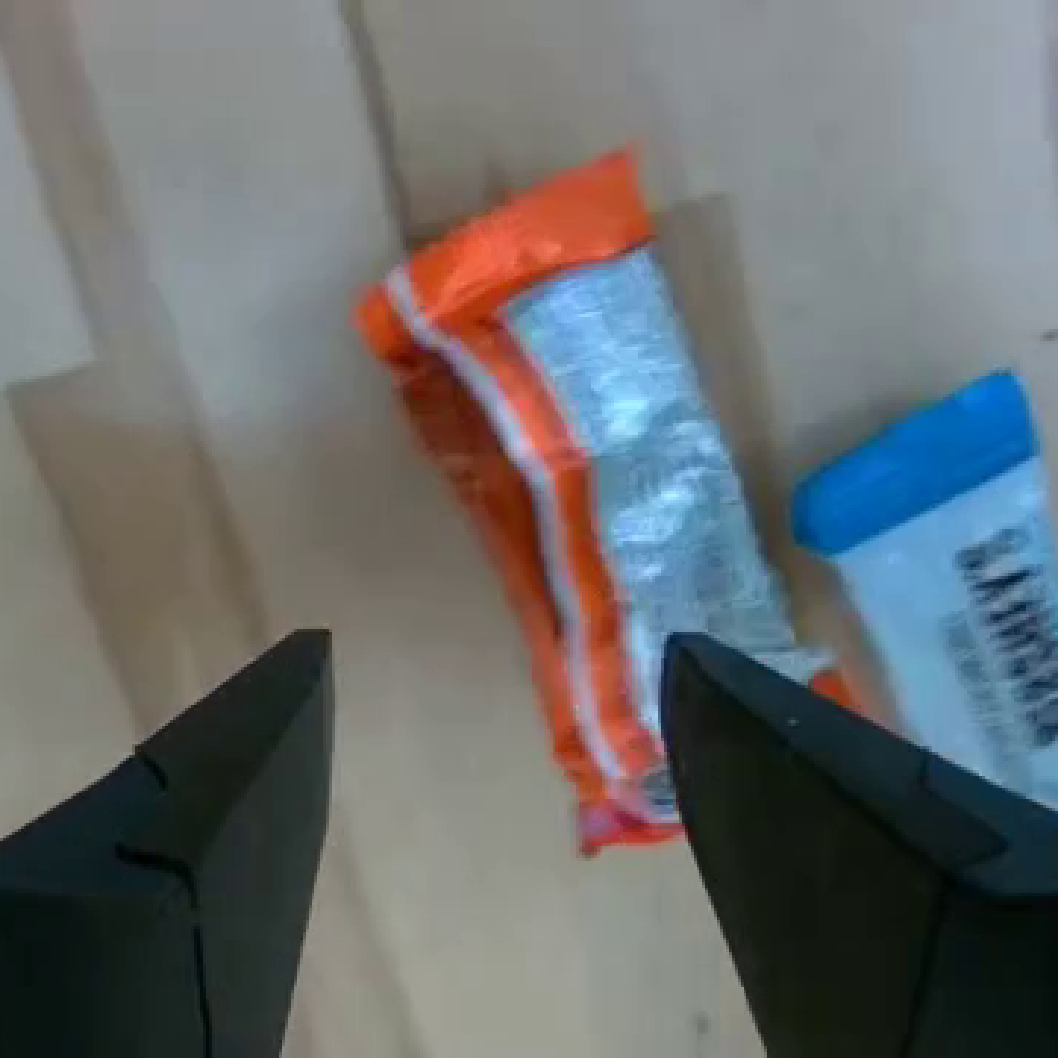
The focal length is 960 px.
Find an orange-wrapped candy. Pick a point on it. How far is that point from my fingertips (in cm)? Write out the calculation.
Where the fingertips would meet: at (525, 686), depth ≈ 10.9 cm
Orange-wrapped candy: at (601, 486), depth ≈ 11.8 cm
Ahead = object depth − fingertip depth = 11.8 − 10.9 = 0.9 cm
Right of the fingertips ≈ 1.0 cm
Down from the fingertips ≈ -2.3 cm
Straight-line distance = √(ahead² + right² + down²) = √(0.9² + 1.0² + (-2.3)²) = 2.7 cm
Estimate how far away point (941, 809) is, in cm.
6.6
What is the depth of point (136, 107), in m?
0.122
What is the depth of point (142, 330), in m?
0.128
